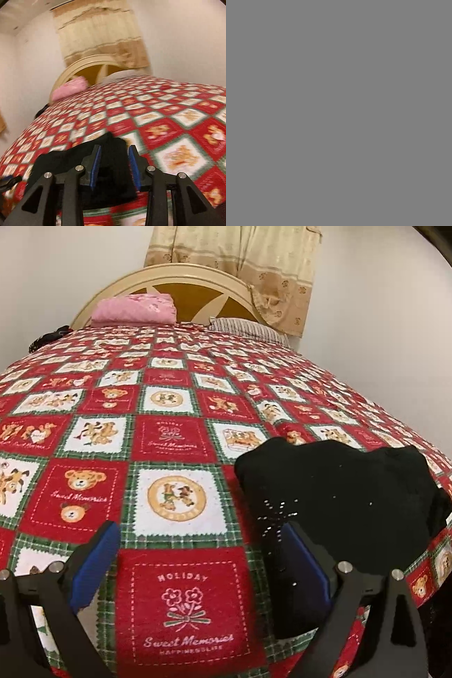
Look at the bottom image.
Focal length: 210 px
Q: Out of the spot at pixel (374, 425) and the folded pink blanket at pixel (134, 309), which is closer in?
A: The spot at pixel (374, 425) is nearer the lens.
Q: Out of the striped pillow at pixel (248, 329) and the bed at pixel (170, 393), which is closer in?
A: The bed is nearer the lens.
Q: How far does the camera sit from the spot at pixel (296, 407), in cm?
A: It's roughly 39.4 cm from the lens.
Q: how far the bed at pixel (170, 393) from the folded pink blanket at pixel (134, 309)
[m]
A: Just about 1.171 m.
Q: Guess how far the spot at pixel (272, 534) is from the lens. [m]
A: About 0.135 m from the camera.
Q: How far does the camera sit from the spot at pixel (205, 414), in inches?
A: About 11.5 in.
